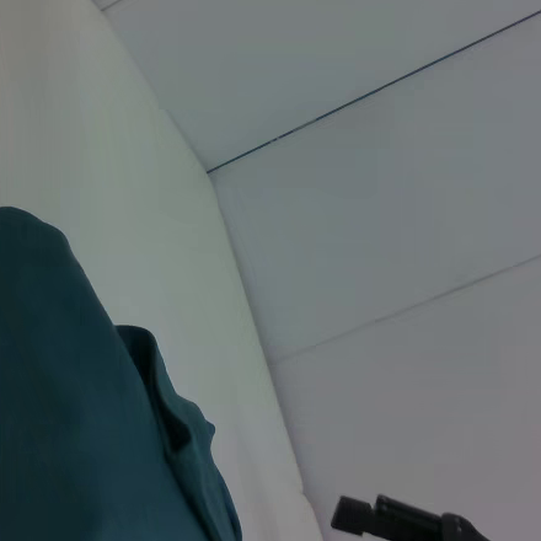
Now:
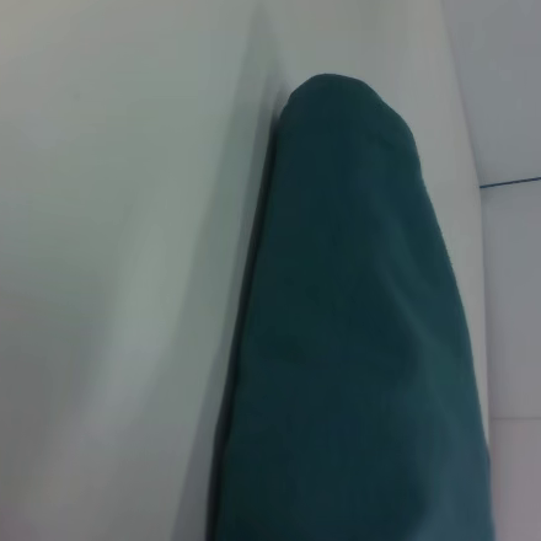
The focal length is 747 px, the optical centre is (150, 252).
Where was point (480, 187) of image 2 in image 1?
[207, 172]
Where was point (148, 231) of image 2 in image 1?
out of view
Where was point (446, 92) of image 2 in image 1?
[144, 113]
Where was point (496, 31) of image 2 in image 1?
[169, 48]
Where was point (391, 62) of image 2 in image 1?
[70, 126]
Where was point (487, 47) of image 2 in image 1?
[167, 62]
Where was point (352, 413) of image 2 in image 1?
[42, 464]
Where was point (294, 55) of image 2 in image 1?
out of view
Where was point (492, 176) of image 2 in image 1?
[213, 161]
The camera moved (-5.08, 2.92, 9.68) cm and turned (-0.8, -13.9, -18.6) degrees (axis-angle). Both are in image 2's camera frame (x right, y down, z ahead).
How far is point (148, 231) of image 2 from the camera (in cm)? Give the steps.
Match in image 1: out of view, so can't triangulate
Estimated depth ~ 19.8 cm
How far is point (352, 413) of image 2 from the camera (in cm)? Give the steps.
Match in image 1: (42, 464)
Lens distortion: small
With the camera's turn undone = (42, 464) rotated by (0.8, 13.9, 18.6) degrees = (162, 434)
Parallax in x = 162 - 352 = -190 px
Pixels from centre = 162 - 150 = 12 px
Depth = (focal length * move right - pixels from centre * move ahead) / parallax = (747 * (-5.08) - 12 * 9.68) / (-190) = (-3794.76 - 116.16) / (-190) = -3910.92 / (-190) = 20.6 cm
